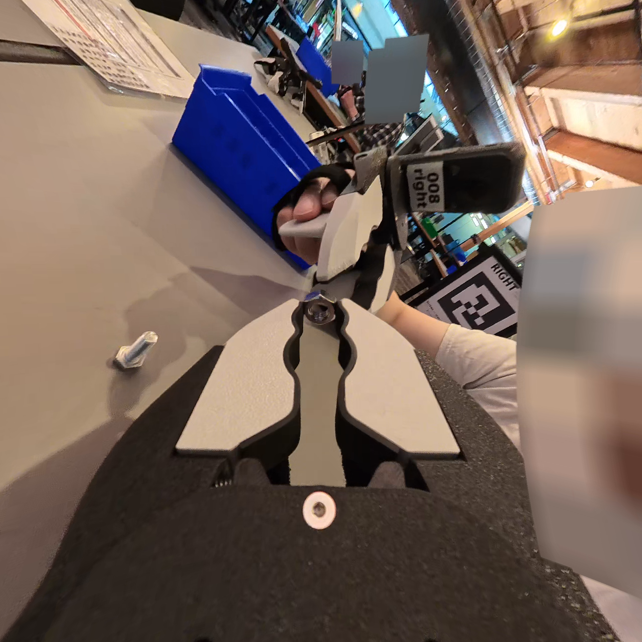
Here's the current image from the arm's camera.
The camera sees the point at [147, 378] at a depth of 8.0 inches.
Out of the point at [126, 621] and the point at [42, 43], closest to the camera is the point at [126, 621].
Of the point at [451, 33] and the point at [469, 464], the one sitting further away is the point at [451, 33].
